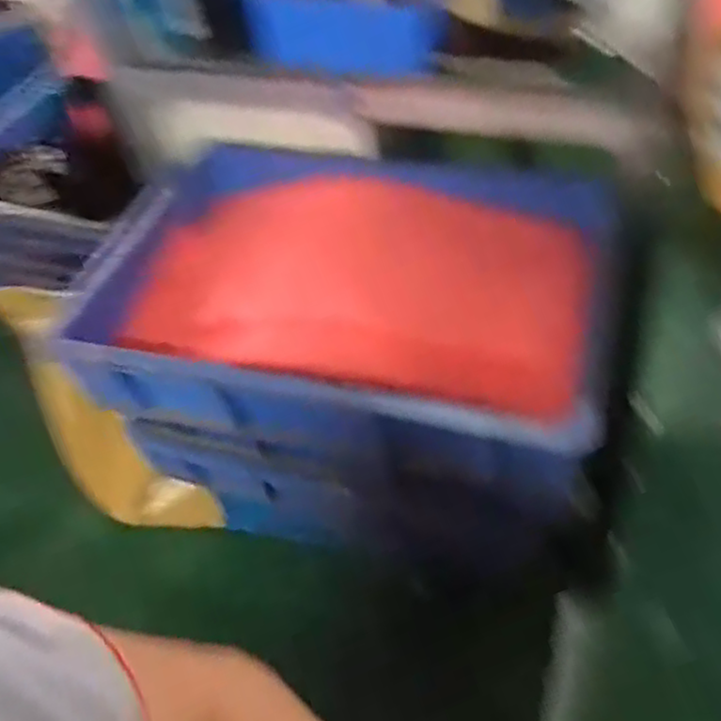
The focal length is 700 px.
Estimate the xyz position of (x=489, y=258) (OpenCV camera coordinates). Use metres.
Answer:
(0.202, -0.159, 1.086)

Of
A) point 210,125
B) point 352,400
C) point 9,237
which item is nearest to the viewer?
point 352,400

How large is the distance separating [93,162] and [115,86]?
0.844 feet

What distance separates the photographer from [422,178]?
3.301 feet

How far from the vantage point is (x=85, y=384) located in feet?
2.78

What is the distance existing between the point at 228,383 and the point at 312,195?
0.39 meters

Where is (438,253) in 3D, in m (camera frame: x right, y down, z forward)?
(0.123, -0.167, 1.089)

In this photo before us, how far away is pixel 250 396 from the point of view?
0.77 m

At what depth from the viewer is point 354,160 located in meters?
0.99

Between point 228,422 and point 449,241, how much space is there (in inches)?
17.76

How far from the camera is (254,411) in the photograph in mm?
800

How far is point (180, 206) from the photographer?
1015 mm

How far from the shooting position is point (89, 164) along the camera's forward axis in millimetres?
1251

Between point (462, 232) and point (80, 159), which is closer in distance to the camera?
point (462, 232)

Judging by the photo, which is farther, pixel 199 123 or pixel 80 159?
pixel 80 159

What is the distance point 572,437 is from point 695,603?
0.18 metres

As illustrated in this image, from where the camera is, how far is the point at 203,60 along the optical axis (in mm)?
922

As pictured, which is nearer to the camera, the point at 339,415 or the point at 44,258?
the point at 339,415

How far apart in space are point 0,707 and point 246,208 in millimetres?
855

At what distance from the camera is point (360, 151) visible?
975 mm

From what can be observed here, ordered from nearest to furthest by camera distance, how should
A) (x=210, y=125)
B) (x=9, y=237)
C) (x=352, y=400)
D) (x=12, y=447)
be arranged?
(x=352, y=400), (x=210, y=125), (x=9, y=237), (x=12, y=447)

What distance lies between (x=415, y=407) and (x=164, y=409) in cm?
32.2

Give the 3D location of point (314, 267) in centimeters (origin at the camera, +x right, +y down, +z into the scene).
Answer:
(-6.7, -14.0, 106.7)
